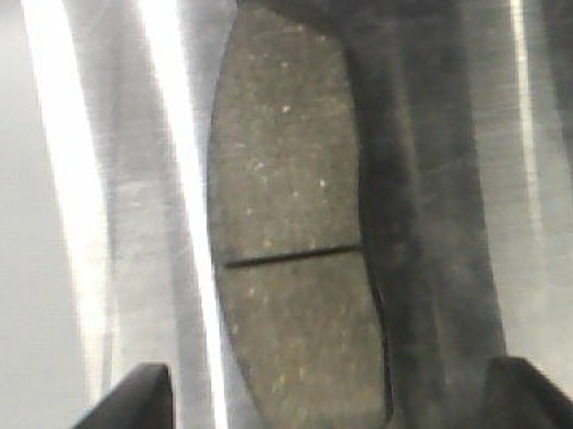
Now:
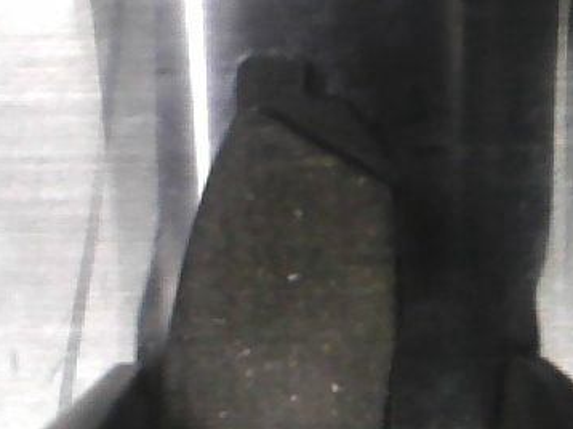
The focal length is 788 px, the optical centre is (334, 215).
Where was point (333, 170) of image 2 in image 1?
[304, 33]
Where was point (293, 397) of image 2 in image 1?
[295, 193]
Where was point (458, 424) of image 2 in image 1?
[414, 219]
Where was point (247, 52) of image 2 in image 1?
out of view
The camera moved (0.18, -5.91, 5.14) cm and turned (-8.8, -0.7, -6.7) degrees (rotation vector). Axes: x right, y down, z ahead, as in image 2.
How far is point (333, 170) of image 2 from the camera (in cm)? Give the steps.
Match in image 1: (304, 33)
Lens distortion: small
Without the rotation = (304, 33) rotated by (8.8, 0.7, 6.7) degrees = (342, -102)
Disparity in y = -102 − 170 = -272 px
Pixels from centre = -102 − 215 = -317 px
Depth = (focal length × move down − pixels from centre × move ahead) ÷ disparity = (788 × (-5.91) − (-317) × 5.14) ÷ (-272) = (-4657.08 − (-1629.38)) ÷ (-272) = -3027.7 ÷ (-272) = 11.1 cm
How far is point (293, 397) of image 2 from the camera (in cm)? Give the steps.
Match in image 1: (295, 193)
Lens distortion: small
Without the rotation = (295, 193) rotated by (8.8, 0.7, 6.7) degrees = (314, 67)
Disparity in y = 67 − 397 = -330 px
Pixels from centre = 67 − 215 = -148 px
Depth = (focal length × move down − pixels from centre × move ahead) ÷ disparity = (788 × (-5.91) − (-148) × 5.14) ÷ (-330) = (-4657.08 − (-760.72)) ÷ (-330) = -3896.36 ÷ (-330) = 11.8 cm
